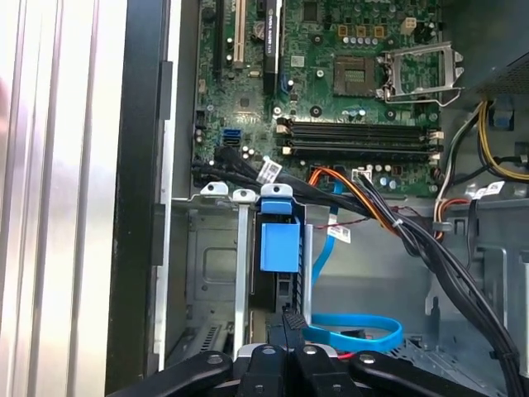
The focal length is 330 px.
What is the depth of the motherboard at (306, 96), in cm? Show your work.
Real size ≈ 23.7 cm
Endpoints: (196, 95), (436, 98)
Apparent size = sqrt((436 - 196)^2 + (98 - 95)^2) = 240 px
Depth = focal length * real size / apparent size = 330 * 23.7 / 240 = 32.6 cm
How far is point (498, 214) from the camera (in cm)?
24.1
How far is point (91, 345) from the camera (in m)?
0.33
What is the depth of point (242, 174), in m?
0.27
